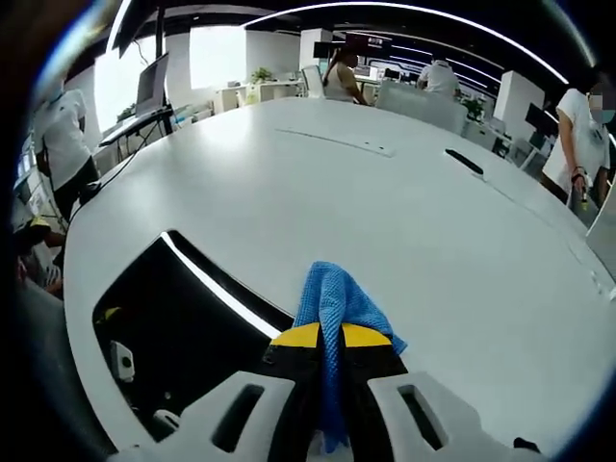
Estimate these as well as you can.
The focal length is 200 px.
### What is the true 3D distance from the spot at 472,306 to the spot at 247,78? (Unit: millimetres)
approx 5442 mm

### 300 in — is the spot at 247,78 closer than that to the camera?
Yes

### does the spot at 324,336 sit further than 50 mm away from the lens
Yes

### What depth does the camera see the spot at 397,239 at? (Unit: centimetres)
19 cm from the camera.

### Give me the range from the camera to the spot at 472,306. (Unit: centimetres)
About 13 cm.

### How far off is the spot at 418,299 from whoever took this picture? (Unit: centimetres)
Around 14 cm.

